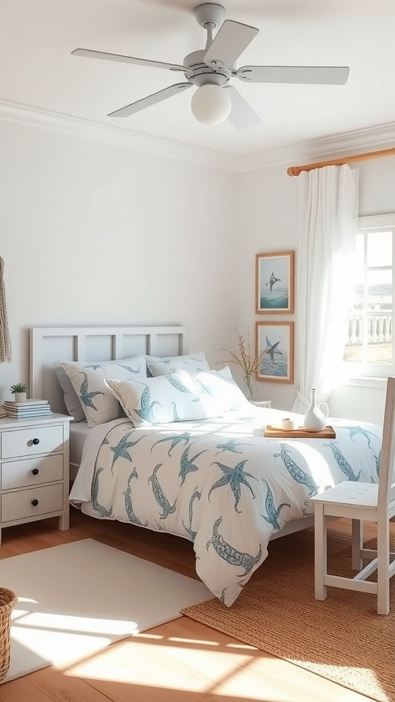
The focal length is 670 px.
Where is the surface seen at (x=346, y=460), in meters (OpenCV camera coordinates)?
(0.78, 0.57, 3.54)

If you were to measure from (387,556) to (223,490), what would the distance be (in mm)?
740

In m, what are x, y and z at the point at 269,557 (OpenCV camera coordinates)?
(0.39, 1.10, 3.59)

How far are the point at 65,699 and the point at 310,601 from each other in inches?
47.0

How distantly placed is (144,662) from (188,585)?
0.72 metres

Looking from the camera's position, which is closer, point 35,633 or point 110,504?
point 35,633

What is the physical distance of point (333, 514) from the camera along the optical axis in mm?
2926

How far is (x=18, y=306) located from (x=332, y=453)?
7.15 ft

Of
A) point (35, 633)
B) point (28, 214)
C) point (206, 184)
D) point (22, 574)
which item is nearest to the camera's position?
point (35, 633)

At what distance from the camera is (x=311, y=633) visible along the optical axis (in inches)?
105

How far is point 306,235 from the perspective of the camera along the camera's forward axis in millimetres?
5133

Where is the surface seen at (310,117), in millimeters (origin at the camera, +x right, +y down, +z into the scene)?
(749, -1550, 4473)

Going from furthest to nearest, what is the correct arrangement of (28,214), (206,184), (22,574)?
(206,184) → (28,214) → (22,574)

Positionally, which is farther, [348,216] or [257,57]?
[348,216]

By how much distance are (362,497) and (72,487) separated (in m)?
1.81

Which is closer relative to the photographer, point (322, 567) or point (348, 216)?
point (322, 567)

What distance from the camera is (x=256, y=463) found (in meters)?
3.08

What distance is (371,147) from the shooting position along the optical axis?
4.80 metres

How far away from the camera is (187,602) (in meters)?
2.97

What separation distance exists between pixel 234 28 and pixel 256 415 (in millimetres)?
2505

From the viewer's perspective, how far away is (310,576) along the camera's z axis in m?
3.29

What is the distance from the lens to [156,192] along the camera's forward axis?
5.14 metres

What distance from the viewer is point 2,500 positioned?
148 inches
